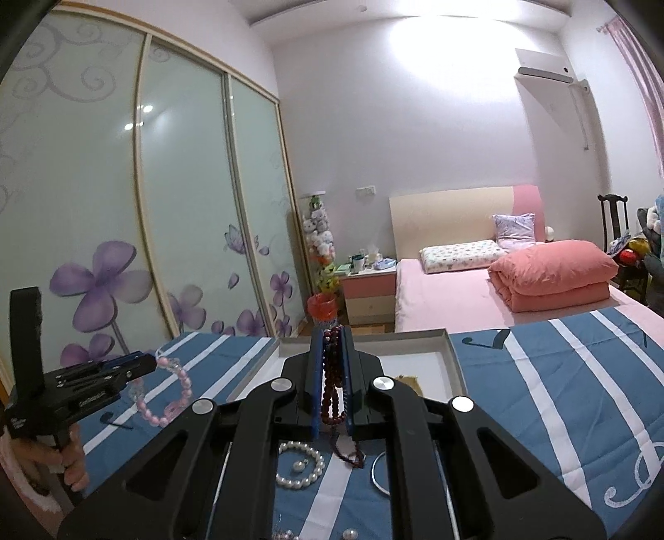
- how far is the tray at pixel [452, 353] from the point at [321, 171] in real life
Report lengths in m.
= 2.199
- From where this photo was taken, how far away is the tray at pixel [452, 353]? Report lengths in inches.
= 14.0
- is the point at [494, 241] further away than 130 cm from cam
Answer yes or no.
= Yes.
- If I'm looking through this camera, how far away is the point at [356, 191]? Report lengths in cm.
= 223.3
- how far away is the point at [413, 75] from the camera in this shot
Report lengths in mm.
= 1799
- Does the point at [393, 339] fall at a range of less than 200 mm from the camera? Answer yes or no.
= No.
